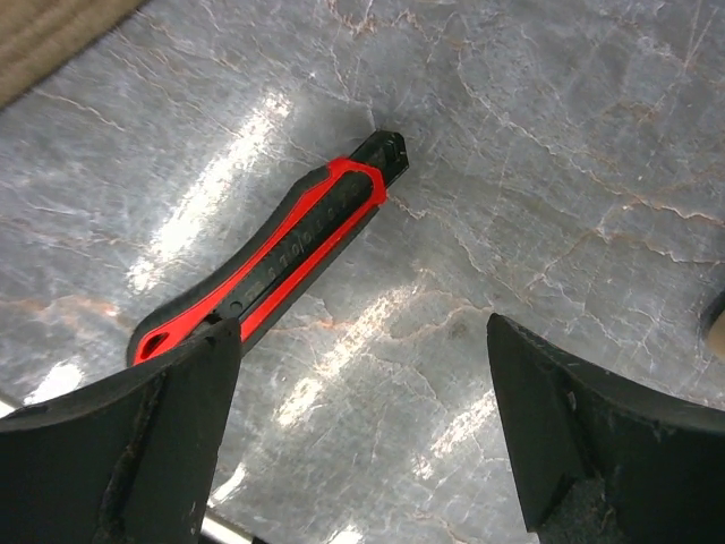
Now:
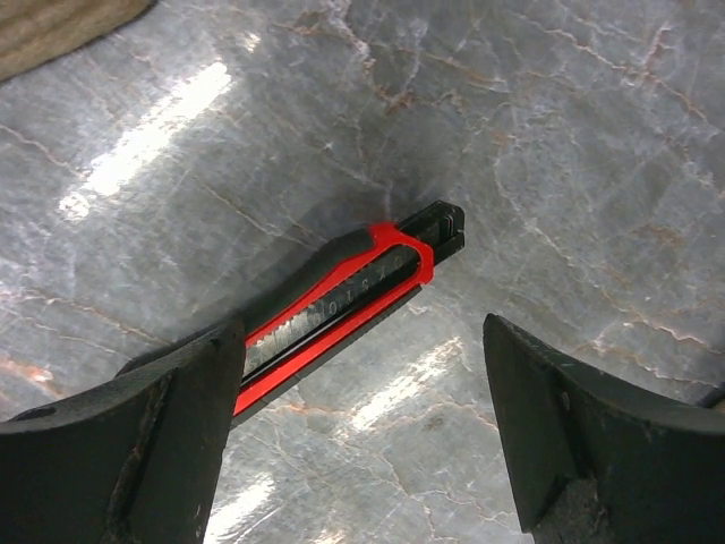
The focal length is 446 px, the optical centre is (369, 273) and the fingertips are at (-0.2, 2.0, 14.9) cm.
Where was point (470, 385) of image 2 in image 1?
[484, 287]
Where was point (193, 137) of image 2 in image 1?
[204, 85]
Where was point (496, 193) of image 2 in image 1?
[465, 94]
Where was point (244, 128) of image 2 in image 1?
[242, 71]
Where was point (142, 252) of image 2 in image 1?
[177, 189]
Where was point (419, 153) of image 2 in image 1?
[389, 69]
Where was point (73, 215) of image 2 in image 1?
[123, 165]
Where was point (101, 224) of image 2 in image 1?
[144, 170]
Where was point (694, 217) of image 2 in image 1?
[664, 89]
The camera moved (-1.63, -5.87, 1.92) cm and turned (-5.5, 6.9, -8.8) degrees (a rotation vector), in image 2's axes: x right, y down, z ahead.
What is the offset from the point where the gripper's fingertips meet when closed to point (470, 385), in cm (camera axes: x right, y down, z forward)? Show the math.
Same point in image 1: (484, 287)
Lens distortion: small
With the camera's turn undone = (484, 287) rotated by (5.5, -6.9, 8.8) degrees = (428, 257)
Parallax in y = 257 - 385 = -128 px
Pixels from centre = 257 - 273 = -16 px
Depth = (focal length * move down - pixels from centre * move ahead) / parallax = (446 * (-5.87) - (-16) * 1.92) / (-128) = (-2618.02 - (-30.72)) / (-128) = -2587.3 / (-128) = 20.2 cm
Right of the camera = (x - centre x) * depth / focal length = (470 - 369) * 20.2 / 446 = 4.6 cm
Down from the camera = (y - centre y) * depth / focal length = (385 - 273) * 20.2 / 446 = 5.1 cm
From the fingertips = (right, down, depth) - fingertips = (4.6, 5.1, 20.2) - (-0.2, 2.0, 14.9) = (4.8, 3.1, 5.3) cm
Between the fingers? no
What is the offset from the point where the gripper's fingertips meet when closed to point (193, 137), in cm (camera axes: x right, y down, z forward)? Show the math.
Same point in image 1: (204, 85)
Lens distortion: small
With the camera's turn undone = (204, 85) rotated by (5.5, -6.9, 8.8) degrees = (168, -10)
Parallax in y = -10 - 137 = -147 px
Pixels from centre = -10 - 273 = -283 px
Depth = (focal length * move down - pixels from centre * move ahead) / parallax = (446 * (-5.87) - (-283) * 1.92) / (-147) = (-2618.02 - (-543.36)) / (-147) = -2074.66 / (-147) = 14.1 cm
Right of the camera = (x - centre x) * depth / focal length = (193 - 369) * 14.1 / 446 = -5.6 cm
Down from the camera = (y - centre y) * depth / focal length = (137 - 273) * 14.1 / 446 = -4.3 cm
From the fingertips = (right, down, depth) - fingertips = (-5.6, -4.3, 14.1) - (-0.2, 2.0, 14.9) = (-5.4, -6.3, -0.8) cm
Between the fingers? no
